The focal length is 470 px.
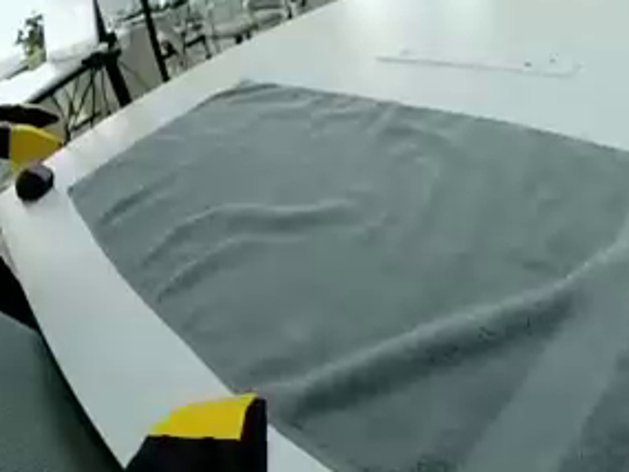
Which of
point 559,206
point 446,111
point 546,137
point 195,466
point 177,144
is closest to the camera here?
point 195,466

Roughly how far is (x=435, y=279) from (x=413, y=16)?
0.71 meters

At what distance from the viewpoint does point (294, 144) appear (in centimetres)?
49.5

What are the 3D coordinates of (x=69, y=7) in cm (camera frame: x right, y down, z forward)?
(-58.9, -47.6, 85.3)

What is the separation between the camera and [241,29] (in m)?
3.07

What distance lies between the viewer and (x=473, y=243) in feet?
0.99

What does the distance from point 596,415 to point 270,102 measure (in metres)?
0.55

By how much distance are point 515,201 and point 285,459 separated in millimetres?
241

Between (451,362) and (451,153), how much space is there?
0.22 meters

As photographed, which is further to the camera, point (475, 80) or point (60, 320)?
point (475, 80)

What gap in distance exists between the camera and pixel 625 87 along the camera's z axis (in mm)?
411

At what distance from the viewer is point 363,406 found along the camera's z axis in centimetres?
23.8

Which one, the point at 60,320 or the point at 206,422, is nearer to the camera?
the point at 206,422

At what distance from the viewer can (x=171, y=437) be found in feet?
0.30

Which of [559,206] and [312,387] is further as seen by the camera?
[559,206]

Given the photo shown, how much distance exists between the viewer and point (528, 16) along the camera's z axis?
26.70 inches

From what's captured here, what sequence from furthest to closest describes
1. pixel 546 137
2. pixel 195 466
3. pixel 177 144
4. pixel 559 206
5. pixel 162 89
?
1. pixel 162 89
2. pixel 177 144
3. pixel 546 137
4. pixel 559 206
5. pixel 195 466

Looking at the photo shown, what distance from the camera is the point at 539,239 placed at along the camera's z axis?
28.6 centimetres

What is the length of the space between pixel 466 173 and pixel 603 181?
11.4 centimetres

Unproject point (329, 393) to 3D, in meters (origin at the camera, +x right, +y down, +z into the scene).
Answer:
(0.005, 0.088, 0.250)

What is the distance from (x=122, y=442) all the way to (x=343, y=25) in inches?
33.90

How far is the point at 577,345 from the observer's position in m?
0.22

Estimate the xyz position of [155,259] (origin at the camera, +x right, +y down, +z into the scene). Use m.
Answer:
(-0.145, 0.022, 0.405)
